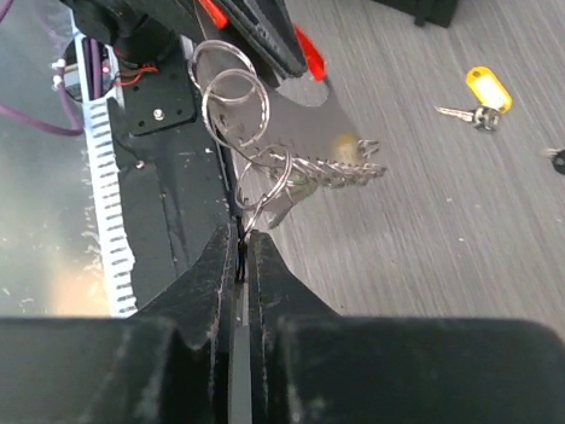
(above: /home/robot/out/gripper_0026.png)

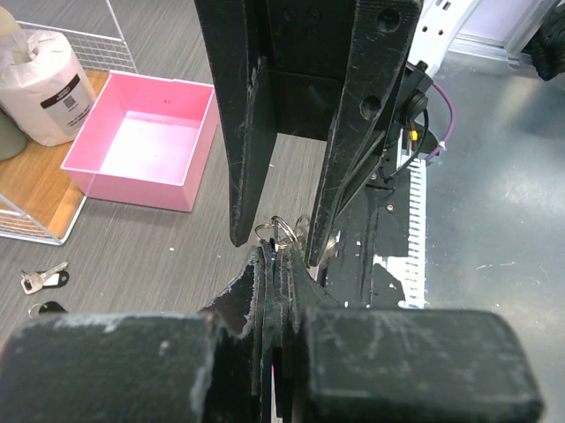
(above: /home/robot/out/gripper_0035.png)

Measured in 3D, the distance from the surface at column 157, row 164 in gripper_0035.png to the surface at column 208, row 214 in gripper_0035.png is eleven centimetres.
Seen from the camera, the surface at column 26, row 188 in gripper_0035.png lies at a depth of forty-six centimetres.
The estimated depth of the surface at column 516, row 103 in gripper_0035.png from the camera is sixty-one centimetres.
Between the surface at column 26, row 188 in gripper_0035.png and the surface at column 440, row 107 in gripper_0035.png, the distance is sixty-five centimetres.
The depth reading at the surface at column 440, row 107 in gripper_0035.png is sixty centimetres.
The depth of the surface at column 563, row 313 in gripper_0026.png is thirty-eight centimetres.
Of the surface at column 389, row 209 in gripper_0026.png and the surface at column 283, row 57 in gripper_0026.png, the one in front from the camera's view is the surface at column 283, row 57 in gripper_0026.png.
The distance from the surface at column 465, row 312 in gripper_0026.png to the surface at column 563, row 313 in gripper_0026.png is seven centimetres.
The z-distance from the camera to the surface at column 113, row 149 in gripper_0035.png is fifty-one centimetres.
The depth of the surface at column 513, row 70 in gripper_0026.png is forty-three centimetres.
